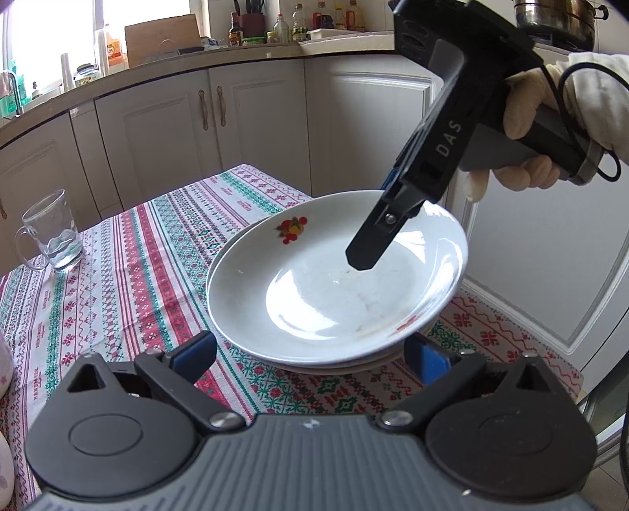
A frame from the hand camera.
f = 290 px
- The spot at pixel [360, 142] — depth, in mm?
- 892 millimetres
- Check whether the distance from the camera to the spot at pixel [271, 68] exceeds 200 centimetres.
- no
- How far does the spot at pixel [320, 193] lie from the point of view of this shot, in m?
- 1.224 metres
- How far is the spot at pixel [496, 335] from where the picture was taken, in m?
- 0.193 metres
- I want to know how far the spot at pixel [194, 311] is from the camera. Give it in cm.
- 24.1 centimetres
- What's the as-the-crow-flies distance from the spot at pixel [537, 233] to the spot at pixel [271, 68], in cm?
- 96.7 centimetres
